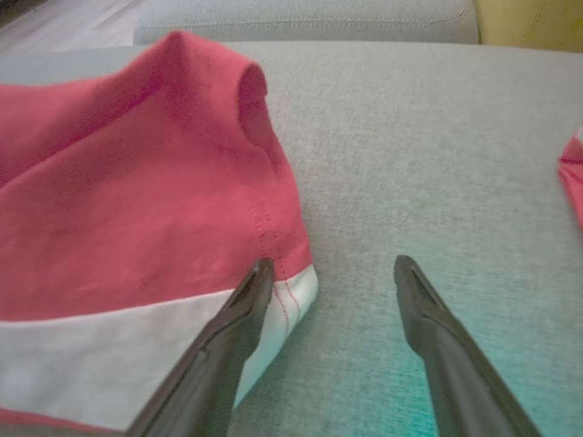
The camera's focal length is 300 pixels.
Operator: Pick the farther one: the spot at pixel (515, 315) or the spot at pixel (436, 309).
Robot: The spot at pixel (515, 315) lies farther out.
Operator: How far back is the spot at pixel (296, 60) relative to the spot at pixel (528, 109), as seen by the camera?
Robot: 8.5 centimetres farther.
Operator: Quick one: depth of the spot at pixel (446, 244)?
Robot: I'd say 12.4 centimetres.
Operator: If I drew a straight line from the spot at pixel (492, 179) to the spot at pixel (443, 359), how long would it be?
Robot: Around 11.5 centimetres.
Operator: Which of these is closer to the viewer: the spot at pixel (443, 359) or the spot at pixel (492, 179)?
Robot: That's the spot at pixel (443, 359).
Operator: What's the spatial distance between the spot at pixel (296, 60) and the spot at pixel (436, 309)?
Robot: My estimate is 24.4 centimetres.
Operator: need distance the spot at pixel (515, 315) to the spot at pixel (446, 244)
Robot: Looks like 3.8 centimetres.
